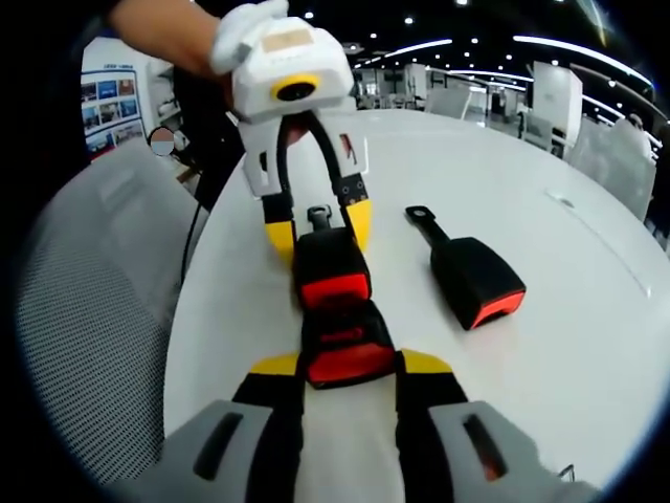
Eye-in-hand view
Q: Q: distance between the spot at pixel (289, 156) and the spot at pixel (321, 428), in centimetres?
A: 53.0 centimetres.
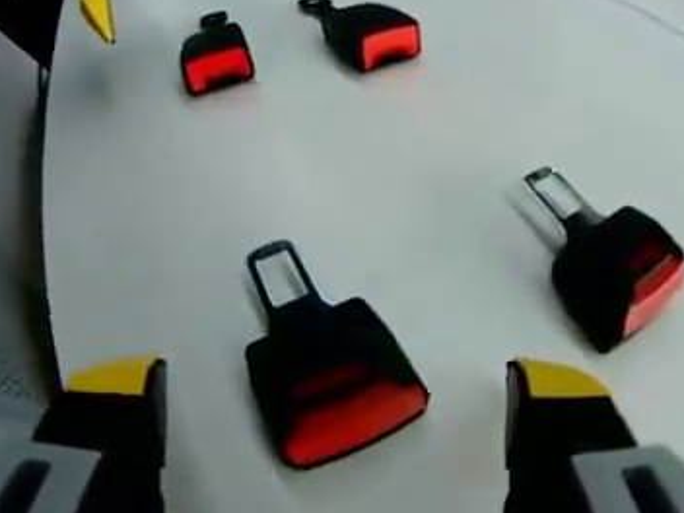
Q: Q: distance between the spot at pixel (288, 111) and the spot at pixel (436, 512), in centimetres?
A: 22.1 centimetres.
